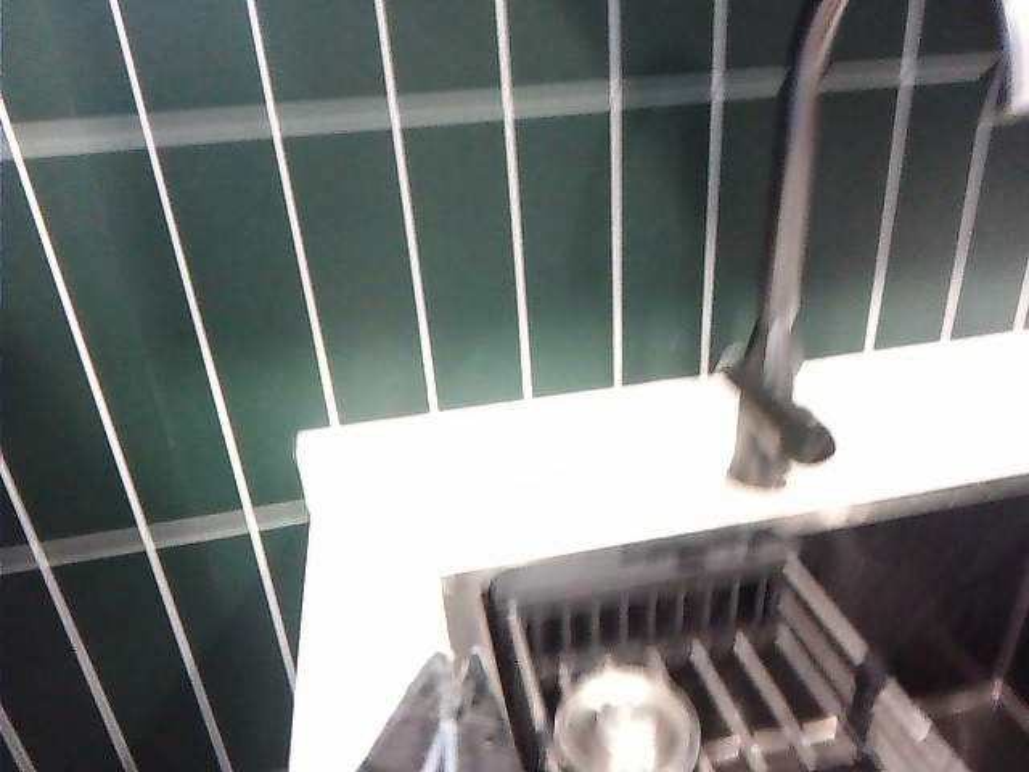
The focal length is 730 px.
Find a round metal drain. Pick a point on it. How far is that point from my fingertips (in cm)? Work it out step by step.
Where the fingertips would meet: at (456, 680), depth ≈ 9.5 cm
Round metal drain: at (629, 726), depth ≈ 43.7 cm
Ahead = object depth − fingertip depth = 43.7 − 9.5 = 34.2 cm
Right of the fingertips ≈ 6.9 cm
Down from the fingertips ≈ 16.4 cm
Distance = √(ahead² + right² + down²) = √(34.2² + 6.9² + 16.4²) = 38.6 cm
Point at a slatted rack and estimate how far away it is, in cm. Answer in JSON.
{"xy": [756, 660], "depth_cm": 50.4}
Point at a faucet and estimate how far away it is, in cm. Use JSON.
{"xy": [780, 320], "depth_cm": 51.7}
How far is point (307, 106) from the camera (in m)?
0.478
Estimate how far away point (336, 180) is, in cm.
49.9
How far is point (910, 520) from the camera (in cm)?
53.7
